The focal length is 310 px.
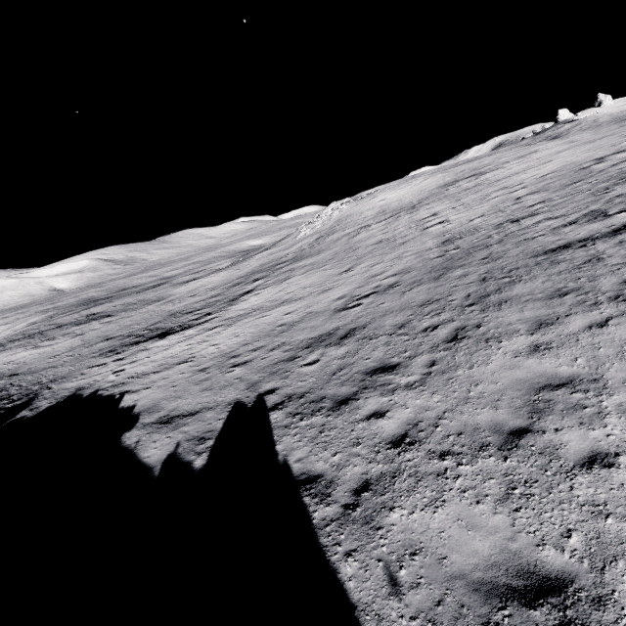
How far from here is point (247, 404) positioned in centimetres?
1032

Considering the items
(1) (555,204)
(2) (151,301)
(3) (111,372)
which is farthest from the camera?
(2) (151,301)

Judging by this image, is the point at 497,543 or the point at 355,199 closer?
the point at 497,543

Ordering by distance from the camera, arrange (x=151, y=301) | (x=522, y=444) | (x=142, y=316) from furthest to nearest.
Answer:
(x=151, y=301) → (x=142, y=316) → (x=522, y=444)

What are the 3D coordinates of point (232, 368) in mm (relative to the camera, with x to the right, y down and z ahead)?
(-3487, 2388, 13523)

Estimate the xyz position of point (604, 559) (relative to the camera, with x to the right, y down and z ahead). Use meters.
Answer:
(3.74, 3.17, 4.01)

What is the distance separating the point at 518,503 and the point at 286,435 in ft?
17.0

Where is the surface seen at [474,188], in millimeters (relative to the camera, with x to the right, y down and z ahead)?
(14101, -10864, 27266)

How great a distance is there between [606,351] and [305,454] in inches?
282

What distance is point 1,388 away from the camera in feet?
69.4

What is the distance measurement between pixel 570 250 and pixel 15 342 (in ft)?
167

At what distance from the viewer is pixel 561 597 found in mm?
3854

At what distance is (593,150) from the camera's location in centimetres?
2314

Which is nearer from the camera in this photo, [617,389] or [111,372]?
[617,389]

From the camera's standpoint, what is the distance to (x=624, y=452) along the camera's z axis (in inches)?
199

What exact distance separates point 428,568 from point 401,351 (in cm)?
607

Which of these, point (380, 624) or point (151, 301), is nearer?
point (380, 624)

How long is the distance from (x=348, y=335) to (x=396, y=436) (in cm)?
560

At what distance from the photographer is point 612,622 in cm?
354

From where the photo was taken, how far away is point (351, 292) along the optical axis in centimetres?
1677

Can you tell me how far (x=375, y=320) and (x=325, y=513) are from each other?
7.90 meters

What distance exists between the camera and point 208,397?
11.6 meters

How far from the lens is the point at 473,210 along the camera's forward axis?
21.2m
